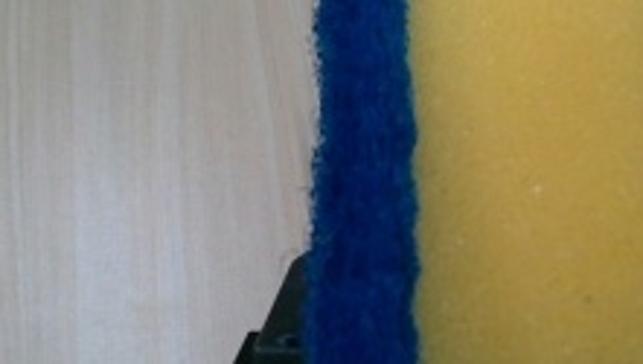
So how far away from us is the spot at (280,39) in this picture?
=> 292 millimetres.
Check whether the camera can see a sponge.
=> Yes.
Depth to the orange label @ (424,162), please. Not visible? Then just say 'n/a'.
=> n/a
